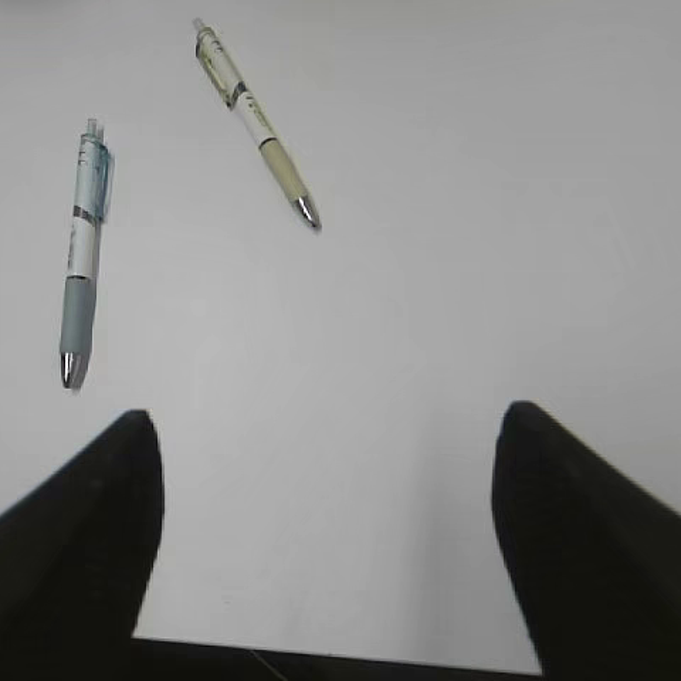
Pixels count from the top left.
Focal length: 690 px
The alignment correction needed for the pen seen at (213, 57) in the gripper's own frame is 58 mm to the left and 43 mm up.
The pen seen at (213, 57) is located 318 mm from the end effector's fingertips.
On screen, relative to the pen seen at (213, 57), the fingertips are lower.
